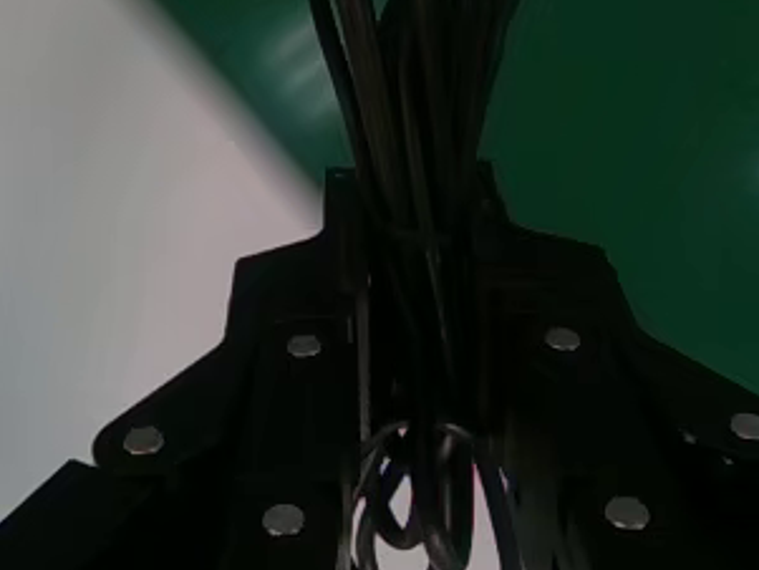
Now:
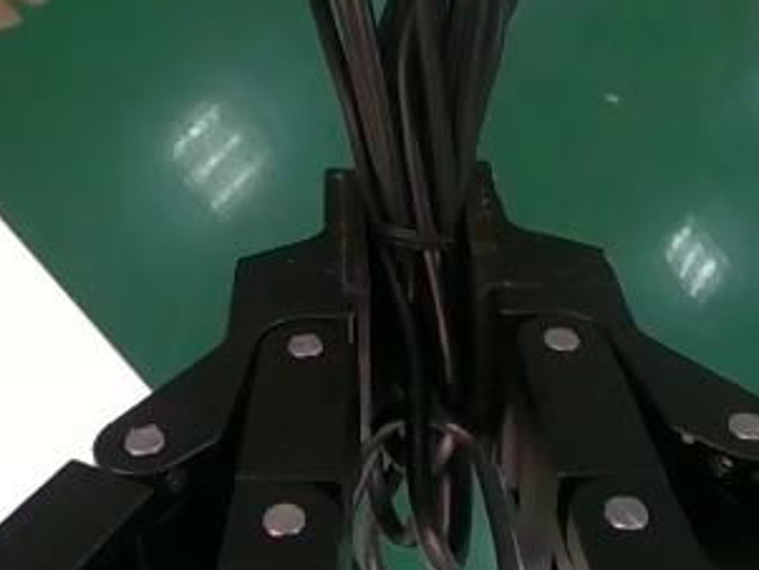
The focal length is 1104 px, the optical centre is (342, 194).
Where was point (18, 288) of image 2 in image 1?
[183, 125]
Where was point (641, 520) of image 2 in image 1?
on the gripper
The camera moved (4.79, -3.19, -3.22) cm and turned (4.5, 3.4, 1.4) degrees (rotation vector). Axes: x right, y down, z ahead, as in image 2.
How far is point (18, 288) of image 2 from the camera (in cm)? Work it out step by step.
Match in image 1: (183, 125)
Lens distortion: small
With the camera's turn undone = (183, 125) rotated by (-4.5, -3.4, -1.4) degrees = (115, 216)
Disparity in x = 115 - 18 = 97 px
Pixels from centre = 115 - 342 = -227 px
Depth = (focal length * move right - pixels from centre * move ahead) / disparity = (1104 * 4.79 - (-227) * (-3.22)) / 97 = (5288.16 - 730.94) / 97 = 4557.22 / 97 = 47.0 cm
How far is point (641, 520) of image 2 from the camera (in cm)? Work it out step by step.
Match in image 1: it moves with the camera, so can't triangulate
Estimated depth ≈ 9.0 cm
